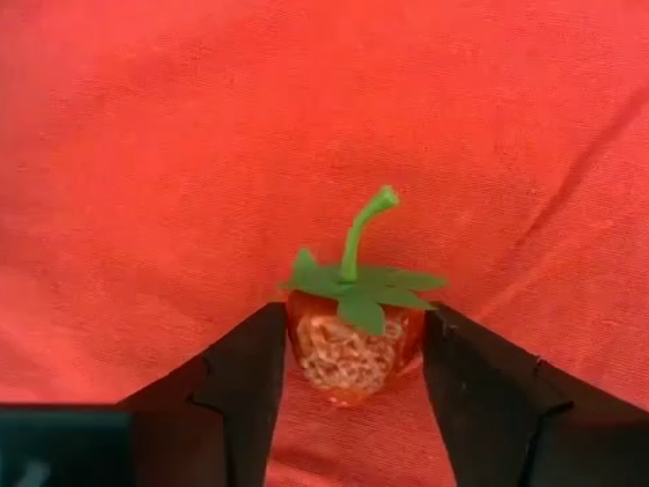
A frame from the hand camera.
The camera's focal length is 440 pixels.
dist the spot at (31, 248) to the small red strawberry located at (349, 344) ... 9.1 centimetres
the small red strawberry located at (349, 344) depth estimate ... 9.4 centimetres
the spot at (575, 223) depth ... 10.5 centimetres
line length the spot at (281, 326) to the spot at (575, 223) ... 7.3 centimetres
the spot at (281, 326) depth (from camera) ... 9.3 centimetres
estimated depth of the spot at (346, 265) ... 10.4 centimetres
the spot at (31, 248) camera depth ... 11.7 centimetres
